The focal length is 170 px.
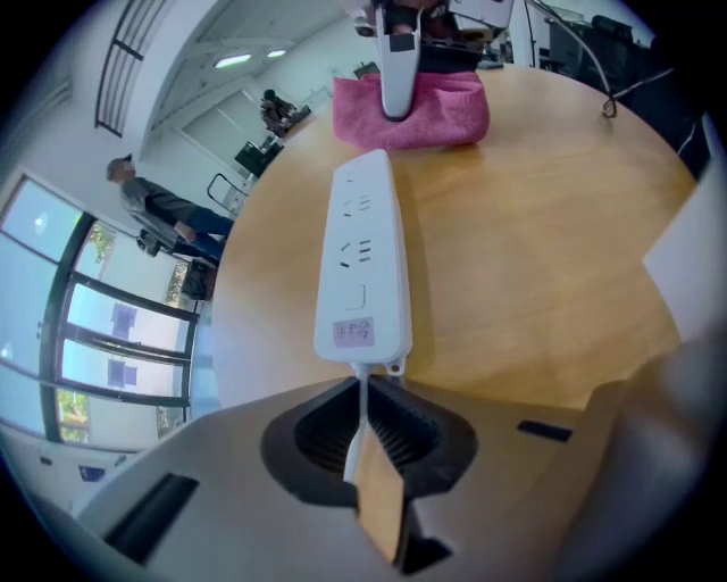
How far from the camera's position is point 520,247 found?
107 millimetres

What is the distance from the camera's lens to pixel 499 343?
100 mm

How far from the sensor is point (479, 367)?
0.332 feet

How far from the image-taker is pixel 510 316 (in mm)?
100

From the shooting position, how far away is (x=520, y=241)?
10.7 cm
